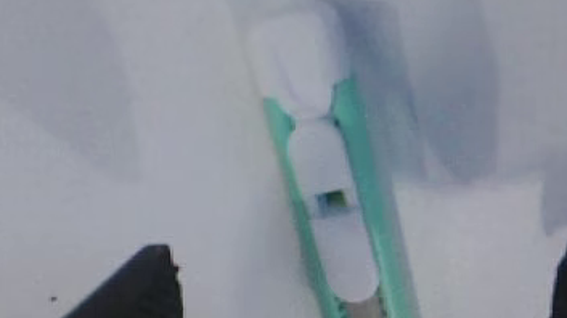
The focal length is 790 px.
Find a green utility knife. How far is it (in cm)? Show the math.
Position in the image: (342, 206)
Edge pixels: (310, 280), (400, 256)
Apparent span = √((400 − 310)² + (280 − 256)²) = 93 px
Physical span ≈ 1.6 cm
Depth = focal length × physical span ÷ apparent span = 790 × 1.6 ÷ 93 = 13.6 cm
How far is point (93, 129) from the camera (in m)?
0.138
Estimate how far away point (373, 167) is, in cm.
13.1
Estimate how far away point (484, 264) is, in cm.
14.5
